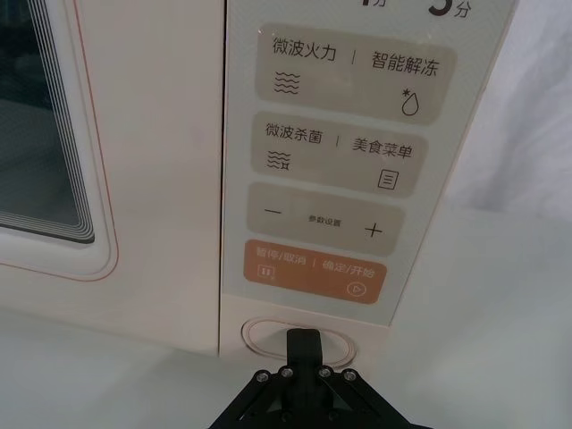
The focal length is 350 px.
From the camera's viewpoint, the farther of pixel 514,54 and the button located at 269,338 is pixel 514,54.
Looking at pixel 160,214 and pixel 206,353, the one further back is pixel 206,353.
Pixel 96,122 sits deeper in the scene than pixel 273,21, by 0.03 m.
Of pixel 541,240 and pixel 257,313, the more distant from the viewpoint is pixel 541,240.
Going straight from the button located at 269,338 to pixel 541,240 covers 0.34 m.
